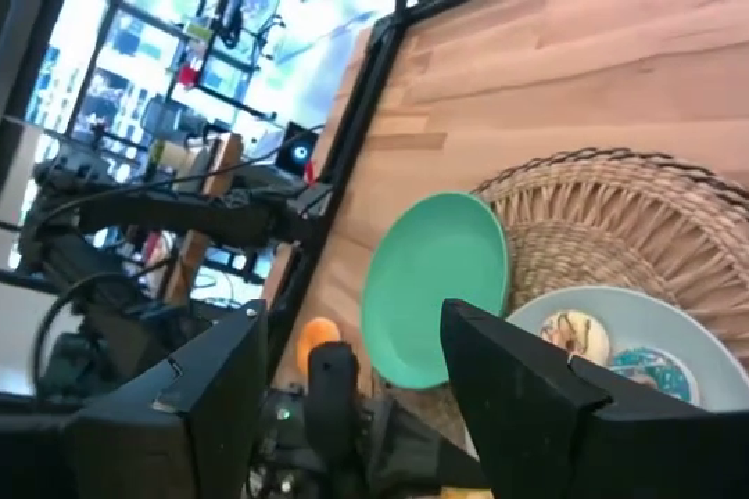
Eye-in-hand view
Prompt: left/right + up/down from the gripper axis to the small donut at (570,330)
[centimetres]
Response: right by 16 centimetres, down by 11 centimetres

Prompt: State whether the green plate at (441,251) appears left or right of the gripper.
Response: right

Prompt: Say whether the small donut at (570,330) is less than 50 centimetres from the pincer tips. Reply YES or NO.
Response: YES

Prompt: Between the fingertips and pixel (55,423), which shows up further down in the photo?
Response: pixel (55,423)

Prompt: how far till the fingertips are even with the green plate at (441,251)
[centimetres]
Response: approximately 35 centimetres

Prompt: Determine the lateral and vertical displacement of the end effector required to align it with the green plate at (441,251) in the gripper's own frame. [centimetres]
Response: right by 12 centimetres, down by 12 centimetres

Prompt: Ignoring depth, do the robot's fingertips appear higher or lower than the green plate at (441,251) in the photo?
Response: lower

